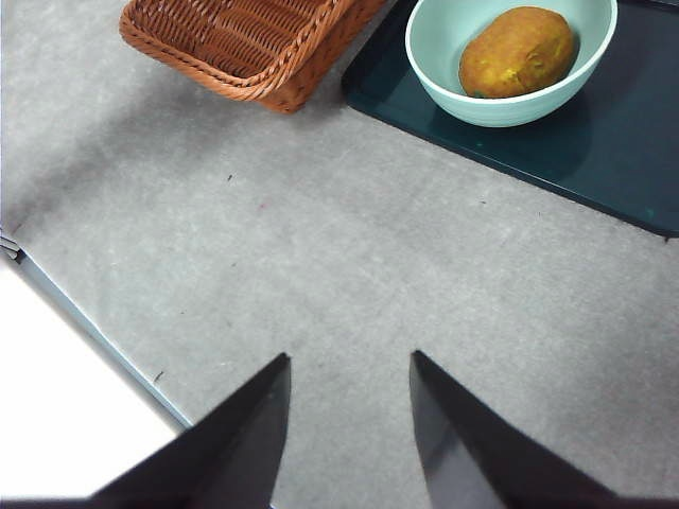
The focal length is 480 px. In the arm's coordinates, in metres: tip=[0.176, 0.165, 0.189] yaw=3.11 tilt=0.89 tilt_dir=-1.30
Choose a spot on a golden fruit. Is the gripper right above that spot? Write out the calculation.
Golden fruit: at (518, 51)
Spot straight below the gripper: (450, 436)
Gap right in the image ≈ 0.066 m
Gap up in the image ≈ 0.209 m
Image right, in the arm's axes = (cos(yaw), sin(yaw)) = (cos(3.11), sin(3.11)) = (-1.000, 0.032)
Image up, in the arm's axes = (-sin(yaw), cos(yaw)) = (-0.032, -1.000)
Move = gap right × image right + gap up × image up = 0.066 × (-1.000, 0.032) + 0.209 × (-0.032, -1.000) = (-0.073, -0.207) m
Goal = tip + move = (0.176, 0.165) + (-0.073, -0.207) = (0.103, -0.042) m
Length of the move = √((-0.073)² + (-0.207)²) = 0.219 m
Lined up (within 0.02 m)? 0.219 ≥ 0.02, so no
